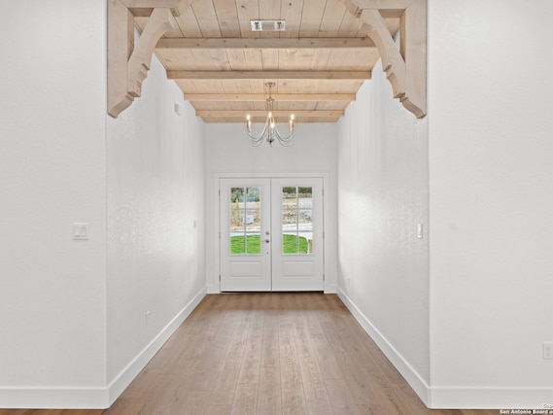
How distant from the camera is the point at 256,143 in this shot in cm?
734

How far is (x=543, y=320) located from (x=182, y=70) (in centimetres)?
405

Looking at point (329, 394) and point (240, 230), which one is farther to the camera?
point (240, 230)

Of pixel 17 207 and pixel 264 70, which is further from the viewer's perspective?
pixel 264 70

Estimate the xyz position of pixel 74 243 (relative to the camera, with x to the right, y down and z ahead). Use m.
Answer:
(-1.36, 0.24, 2.91)

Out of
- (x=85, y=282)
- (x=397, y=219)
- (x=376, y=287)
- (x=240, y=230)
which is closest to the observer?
(x=85, y=282)

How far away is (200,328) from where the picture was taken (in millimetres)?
5003

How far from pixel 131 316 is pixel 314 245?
4374mm

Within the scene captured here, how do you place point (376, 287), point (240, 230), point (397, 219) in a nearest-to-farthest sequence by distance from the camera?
point (397, 219) → point (376, 287) → point (240, 230)

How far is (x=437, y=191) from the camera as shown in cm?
293

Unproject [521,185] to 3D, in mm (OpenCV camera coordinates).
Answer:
(1634, -149, 2921)

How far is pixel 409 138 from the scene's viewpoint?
11.0 ft

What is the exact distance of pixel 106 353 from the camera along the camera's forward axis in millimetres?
2901

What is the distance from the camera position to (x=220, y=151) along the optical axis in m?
7.33

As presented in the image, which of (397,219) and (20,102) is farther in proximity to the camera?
(397,219)

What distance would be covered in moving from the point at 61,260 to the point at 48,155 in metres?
0.71

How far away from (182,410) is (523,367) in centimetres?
228

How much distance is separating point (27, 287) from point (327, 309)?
4000mm

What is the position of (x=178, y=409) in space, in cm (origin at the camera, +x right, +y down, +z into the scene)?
(-65, 134, 288)

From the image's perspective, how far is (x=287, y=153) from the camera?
24.2 ft

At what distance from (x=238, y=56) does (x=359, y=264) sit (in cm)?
280

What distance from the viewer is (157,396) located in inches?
122

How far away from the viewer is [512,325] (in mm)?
2911
